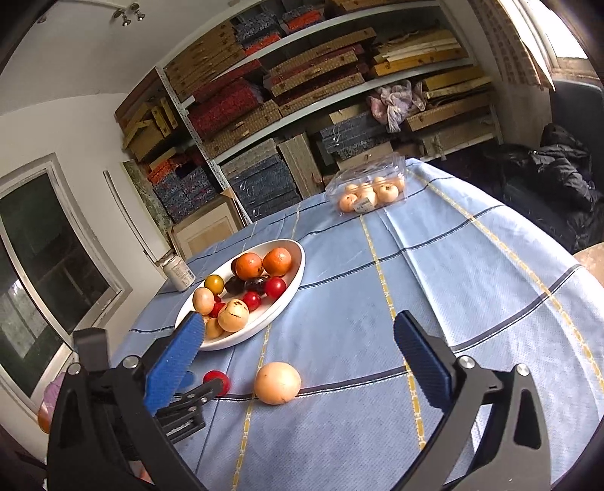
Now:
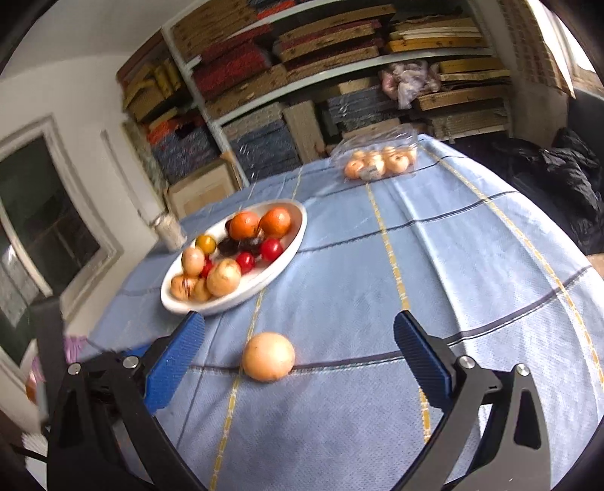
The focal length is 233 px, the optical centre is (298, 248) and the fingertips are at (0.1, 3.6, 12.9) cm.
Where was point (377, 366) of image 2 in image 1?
[374, 384]
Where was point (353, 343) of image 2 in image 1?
[352, 365]
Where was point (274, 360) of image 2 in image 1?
[282, 386]
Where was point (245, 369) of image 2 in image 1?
[257, 394]
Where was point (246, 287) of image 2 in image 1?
[254, 324]
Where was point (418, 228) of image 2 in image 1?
[408, 255]
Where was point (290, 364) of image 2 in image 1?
[296, 388]
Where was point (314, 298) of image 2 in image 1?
[315, 328]
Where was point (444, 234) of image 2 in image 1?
[432, 258]
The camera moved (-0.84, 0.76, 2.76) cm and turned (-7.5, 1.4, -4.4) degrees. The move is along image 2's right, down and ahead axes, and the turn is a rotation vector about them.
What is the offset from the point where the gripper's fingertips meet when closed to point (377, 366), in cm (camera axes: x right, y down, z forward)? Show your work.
Match in image 1: (374, 384)
Lens distortion: large, but it has little effect on this depth
Corrected for the turn = (374, 384) rotated by (7.5, -1.4, 4.4) degrees = (354, 350)
Parallax in x = 354 − 377 = -23 px
Pixels from centre = 354 − 298 = 56 px
Depth = (focal length × move right − pixels from centre × move ahead) ÷ parallax = (233 × (-0.84) − 56 × 2.76) ÷ (-23) = (-195.72 − 154.56) ÷ (-23) = -350.28 ÷ (-23) = 15.2 cm
Right of the camera ≈ 6.0 cm
Down from the camera ≈ 8.8 cm
From the fingertips = (right, down, depth) − fingertips = (6.0, 8.8, 15.2) − (0.1, 3.6, 12.9) = (5.9, 5.2, 2.3) cm
Between the fingers? no
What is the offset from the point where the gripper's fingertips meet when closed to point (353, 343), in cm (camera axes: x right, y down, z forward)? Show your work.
Match in image 1: (352, 365)
Lens distortion: large, but it has little effect on this depth
Corrected for the turn = (352, 365) rotated by (7.5, -1.4, 4.4) degrees = (336, 332)
Parallax in x = 336 − 353 = -17 px
Pixels from centre = 336 − 298 = 38 px
Depth = (focal length × move right − pixels from centre × move ahead) ÷ parallax = (233 × (-0.84) − 38 × 2.76) ÷ (-17) = (-195.72 − 104.88) ÷ (-17) = -300.6 ÷ (-17) = 17.7 cm
Right of the camera ≈ 4.6 cm
Down from the camera ≈ 7.8 cm
From the fingertips = (right, down, depth) − fingertips = (4.6, 7.8, 17.7) − (0.1, 3.6, 12.9) = (4.5, 4.2, 4.8) cm
Between the fingers? no
